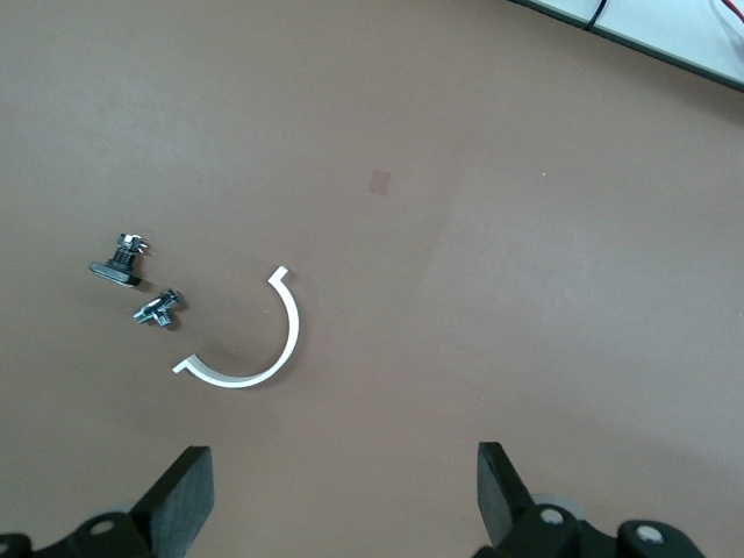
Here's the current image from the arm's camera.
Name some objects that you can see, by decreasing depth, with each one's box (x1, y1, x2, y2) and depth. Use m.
1. white curved plastic part: [172, 266, 299, 388], 0.577 m
2. metal pipe fitting: [133, 289, 180, 328], 0.575 m

